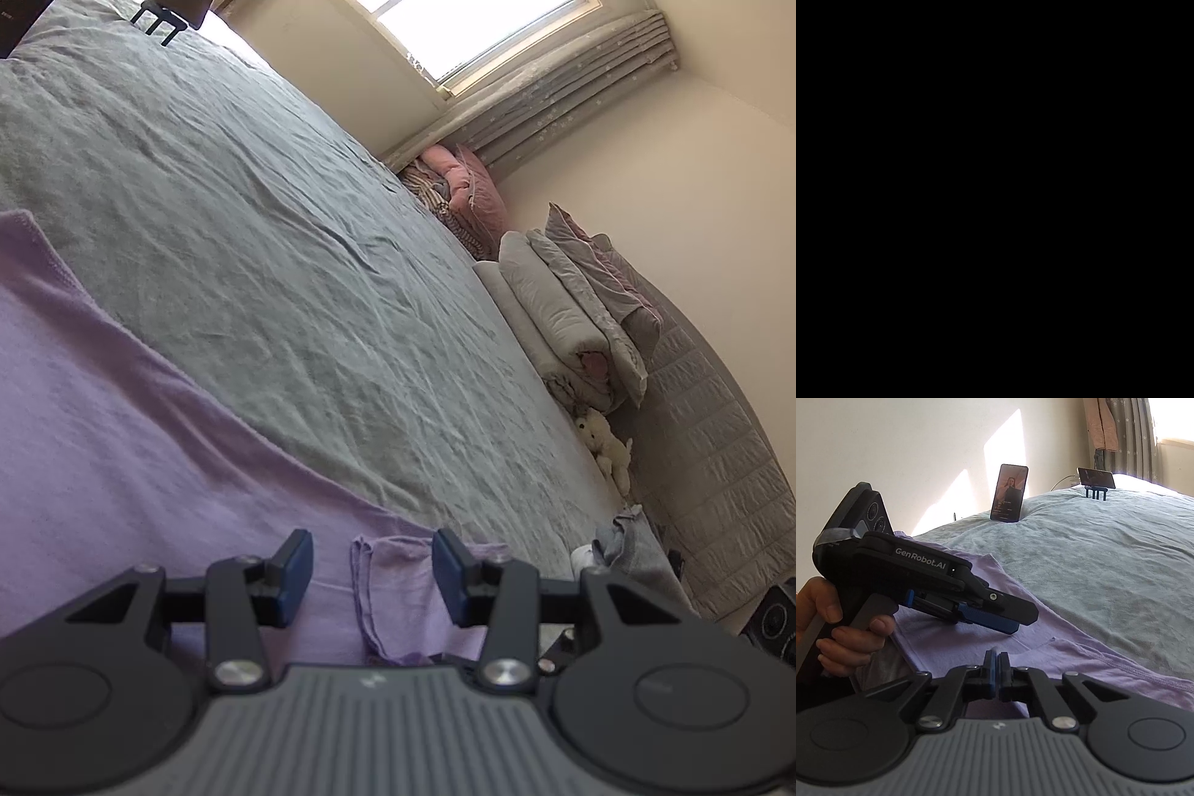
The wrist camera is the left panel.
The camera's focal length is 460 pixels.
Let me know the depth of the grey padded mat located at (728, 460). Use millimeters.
1370 millimeters
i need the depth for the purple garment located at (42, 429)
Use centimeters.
10.0 centimeters
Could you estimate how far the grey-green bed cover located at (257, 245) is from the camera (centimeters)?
31.8 centimeters
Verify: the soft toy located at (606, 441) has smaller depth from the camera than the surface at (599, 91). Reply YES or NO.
YES
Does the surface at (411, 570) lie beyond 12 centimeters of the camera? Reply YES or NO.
YES
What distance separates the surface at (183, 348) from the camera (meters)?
0.189 meters
